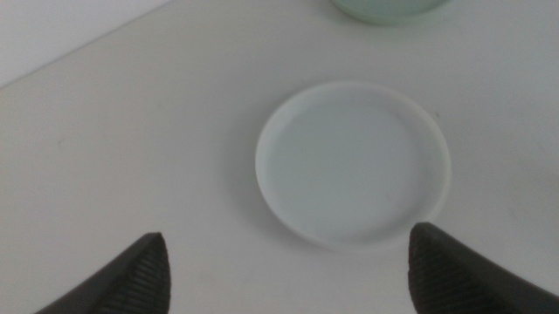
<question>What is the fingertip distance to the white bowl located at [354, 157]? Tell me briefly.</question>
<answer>301 millimetres, roughly.</answer>
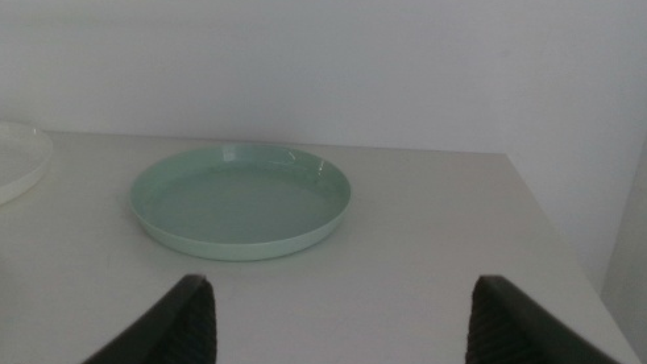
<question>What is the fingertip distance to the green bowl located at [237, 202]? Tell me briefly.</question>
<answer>415 millimetres, roughly.</answer>
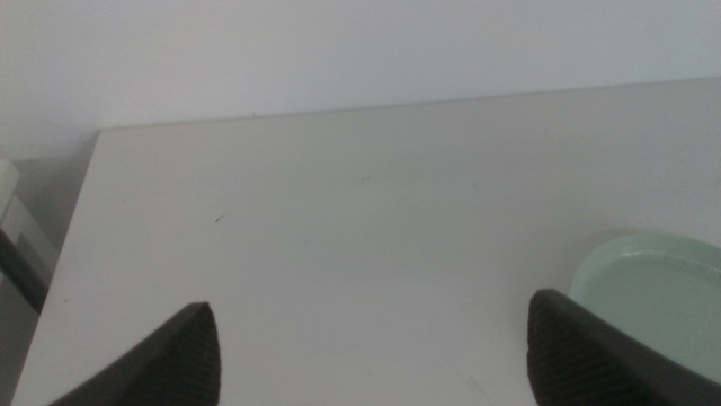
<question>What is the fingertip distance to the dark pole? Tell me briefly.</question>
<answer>405 millimetres, roughly.</answer>
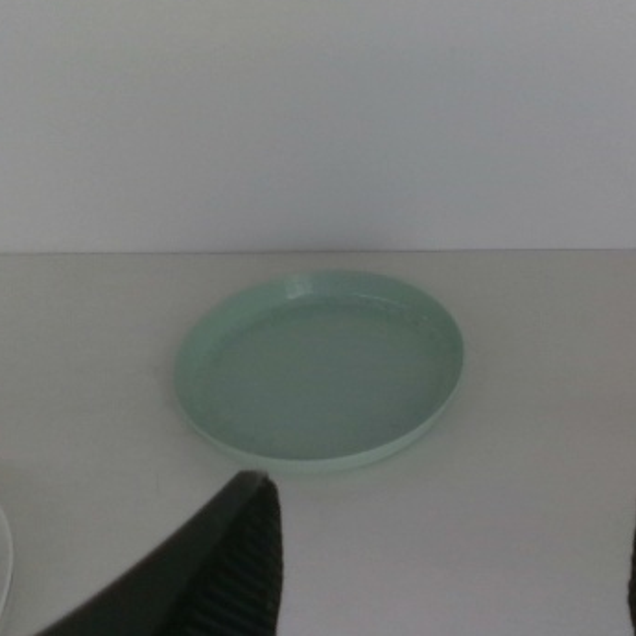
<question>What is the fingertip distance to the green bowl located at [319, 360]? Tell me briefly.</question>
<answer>440 millimetres, roughly.</answer>
